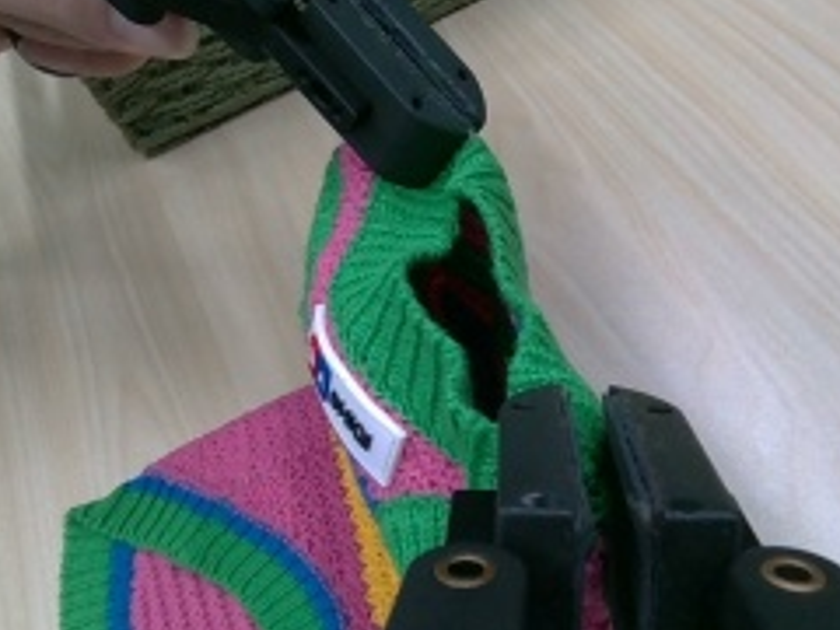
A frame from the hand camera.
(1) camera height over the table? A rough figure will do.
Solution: ~0.21 metres
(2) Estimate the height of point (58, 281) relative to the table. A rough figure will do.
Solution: ~0.00 metres
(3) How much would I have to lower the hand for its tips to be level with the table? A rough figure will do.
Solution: ~0.11 metres
